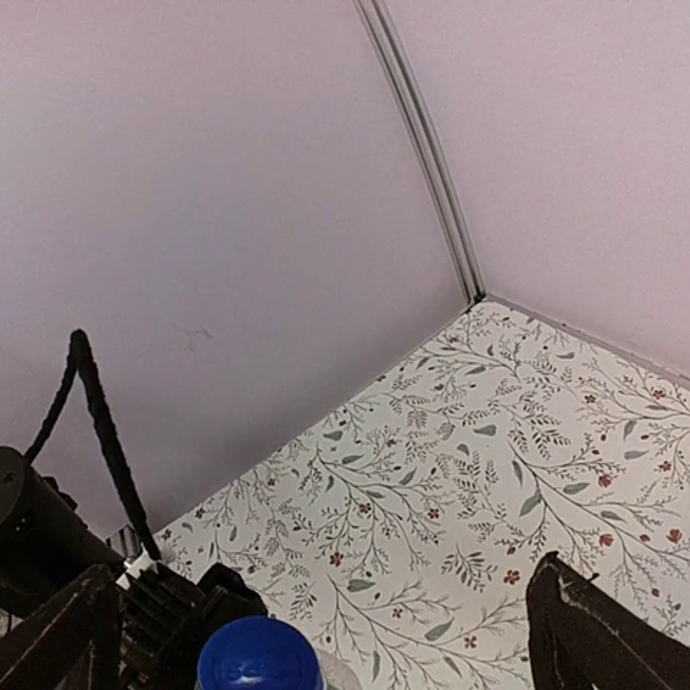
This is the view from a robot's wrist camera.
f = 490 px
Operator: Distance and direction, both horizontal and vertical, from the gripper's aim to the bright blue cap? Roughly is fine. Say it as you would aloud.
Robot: left: one inch, then down: one inch
